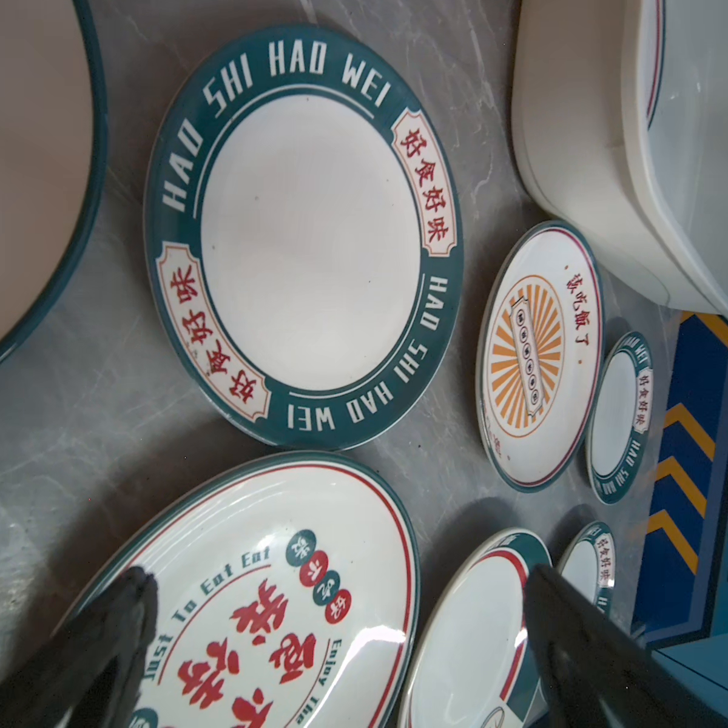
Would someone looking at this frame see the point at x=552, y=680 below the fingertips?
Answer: Yes.
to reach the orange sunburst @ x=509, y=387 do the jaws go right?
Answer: yes
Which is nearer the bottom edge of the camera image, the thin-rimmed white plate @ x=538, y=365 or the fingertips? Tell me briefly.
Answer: The fingertips are nearer the bottom of the camera image than the thin-rimmed white plate @ x=538, y=365.
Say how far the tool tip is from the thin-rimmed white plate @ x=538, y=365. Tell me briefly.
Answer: approx 0.312 m
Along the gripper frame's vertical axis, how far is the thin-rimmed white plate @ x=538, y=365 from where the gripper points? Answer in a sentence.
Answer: The gripper should go 0.075 m down.
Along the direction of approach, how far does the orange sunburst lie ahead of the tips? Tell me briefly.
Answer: Roughly 0.219 m ahead of the tips.
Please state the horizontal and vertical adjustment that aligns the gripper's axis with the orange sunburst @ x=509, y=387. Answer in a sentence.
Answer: Move 0.140 m right and 0.079 m down.
